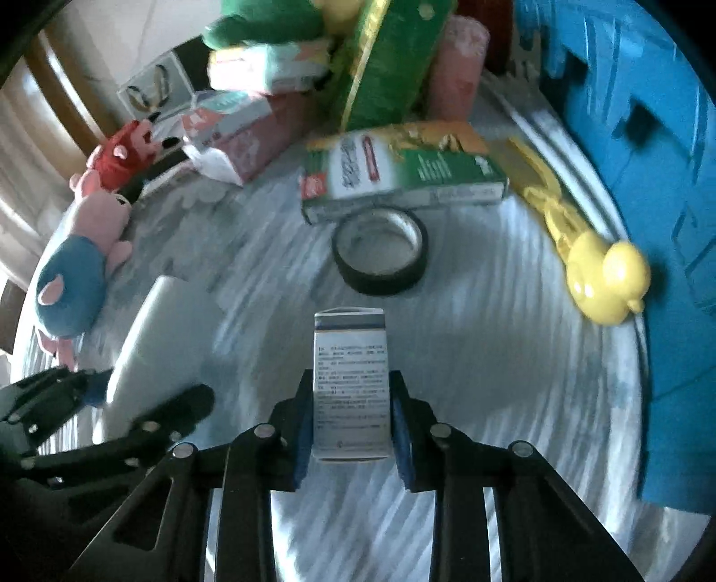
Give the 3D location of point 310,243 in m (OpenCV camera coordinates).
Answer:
(-0.028, -0.041, 0.179)

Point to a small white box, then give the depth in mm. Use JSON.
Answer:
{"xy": [350, 384], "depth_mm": 99}

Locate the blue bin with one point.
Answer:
[649, 156]

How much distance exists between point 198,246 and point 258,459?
197 mm

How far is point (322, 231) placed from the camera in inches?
7.17

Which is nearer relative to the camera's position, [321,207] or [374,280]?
[374,280]

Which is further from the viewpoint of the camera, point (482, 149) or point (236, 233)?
point (236, 233)

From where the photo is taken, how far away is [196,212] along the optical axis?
0.739 feet

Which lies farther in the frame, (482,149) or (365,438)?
(482,149)

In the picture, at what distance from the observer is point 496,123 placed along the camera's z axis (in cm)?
20.7

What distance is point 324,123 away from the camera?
0.241m

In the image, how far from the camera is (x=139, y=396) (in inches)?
3.91

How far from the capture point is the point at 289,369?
146 mm

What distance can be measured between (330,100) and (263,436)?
256mm

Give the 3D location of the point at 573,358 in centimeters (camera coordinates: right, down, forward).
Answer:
(12.3, 3.0, 11.6)

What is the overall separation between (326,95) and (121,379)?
0.262 metres

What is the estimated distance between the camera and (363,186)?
17.0 centimetres

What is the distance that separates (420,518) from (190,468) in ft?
0.349

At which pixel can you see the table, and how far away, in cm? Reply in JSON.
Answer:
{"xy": [492, 358], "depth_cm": 12.7}

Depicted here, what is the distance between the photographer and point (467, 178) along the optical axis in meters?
0.156
